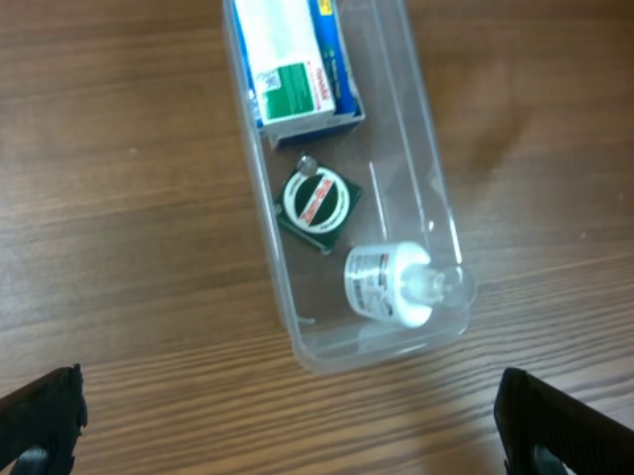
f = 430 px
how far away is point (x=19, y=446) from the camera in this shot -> 2.8 in
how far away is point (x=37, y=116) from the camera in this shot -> 13.5 in
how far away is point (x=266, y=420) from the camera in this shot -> 14.4 in
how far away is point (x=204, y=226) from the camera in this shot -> 14.5 in
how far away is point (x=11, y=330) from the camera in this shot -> 12.7 in
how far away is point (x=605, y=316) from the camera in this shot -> 18.0 in
